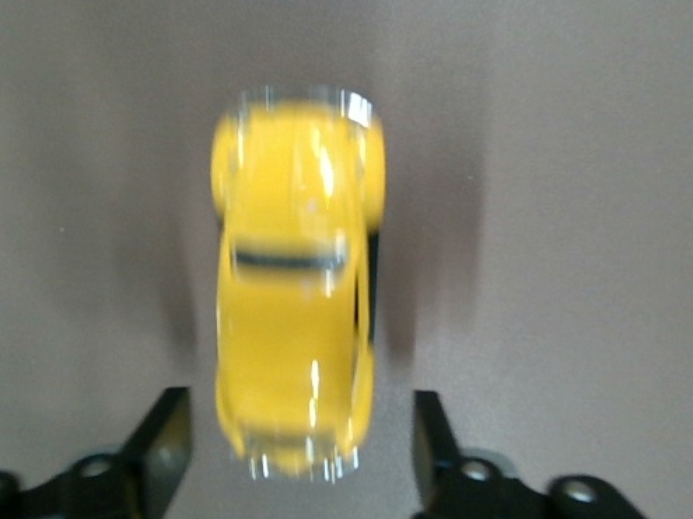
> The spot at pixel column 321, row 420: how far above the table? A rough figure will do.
Its height is 4 cm.
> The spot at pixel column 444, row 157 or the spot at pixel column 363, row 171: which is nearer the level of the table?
The spot at pixel column 444, row 157 is lower.
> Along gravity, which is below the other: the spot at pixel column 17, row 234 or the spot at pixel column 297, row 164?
It's the spot at pixel column 17, row 234.
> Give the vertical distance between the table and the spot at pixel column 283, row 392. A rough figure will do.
Its height is 4 cm.
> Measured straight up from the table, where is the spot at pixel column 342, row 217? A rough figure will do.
It's 4 cm up.
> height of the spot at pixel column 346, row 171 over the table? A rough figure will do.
It's 3 cm up.
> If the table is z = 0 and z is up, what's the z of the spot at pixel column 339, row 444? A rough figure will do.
It's 4 cm up.
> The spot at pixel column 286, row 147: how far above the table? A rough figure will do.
It's 3 cm up.
